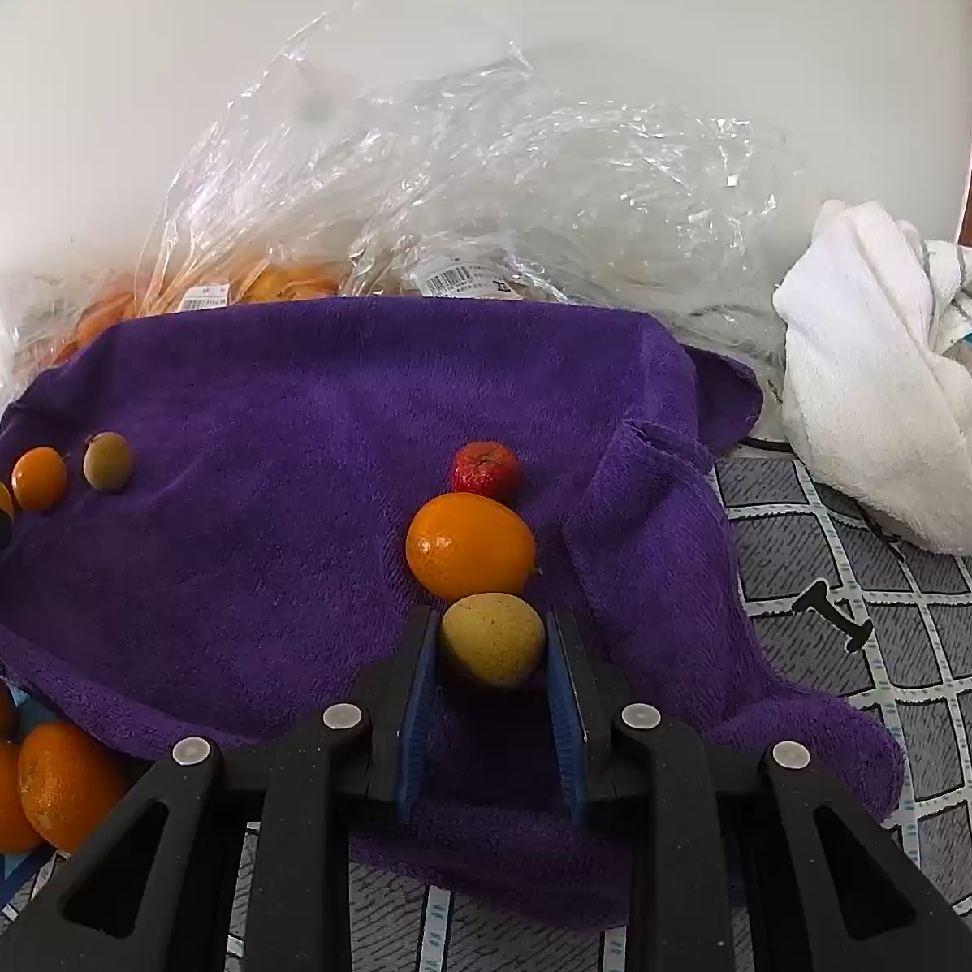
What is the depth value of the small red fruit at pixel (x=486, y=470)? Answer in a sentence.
The small red fruit at pixel (x=486, y=470) sits about 16 cm away.

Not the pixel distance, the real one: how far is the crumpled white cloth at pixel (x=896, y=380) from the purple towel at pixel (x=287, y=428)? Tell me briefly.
Looks like 25 cm.

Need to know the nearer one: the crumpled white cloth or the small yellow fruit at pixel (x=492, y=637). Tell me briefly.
The small yellow fruit, it seems.

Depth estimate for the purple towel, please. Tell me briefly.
Roughly 21 cm.

